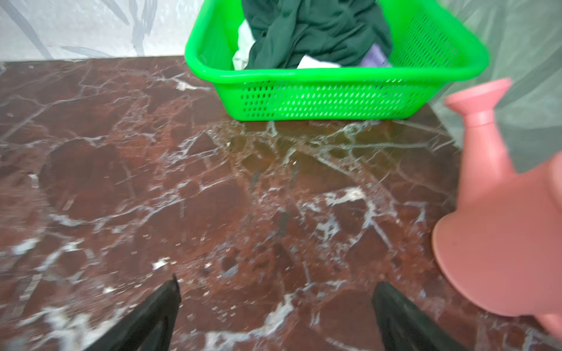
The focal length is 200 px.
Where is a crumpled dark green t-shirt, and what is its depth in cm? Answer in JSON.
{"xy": [313, 27], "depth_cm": 25.6}
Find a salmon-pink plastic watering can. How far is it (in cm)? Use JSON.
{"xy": [498, 243], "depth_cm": 16.4}
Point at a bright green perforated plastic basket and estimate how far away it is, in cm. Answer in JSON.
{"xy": [334, 76], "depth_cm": 22.0}
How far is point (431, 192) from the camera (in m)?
0.253
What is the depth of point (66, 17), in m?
0.393
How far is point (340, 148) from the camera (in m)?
0.290
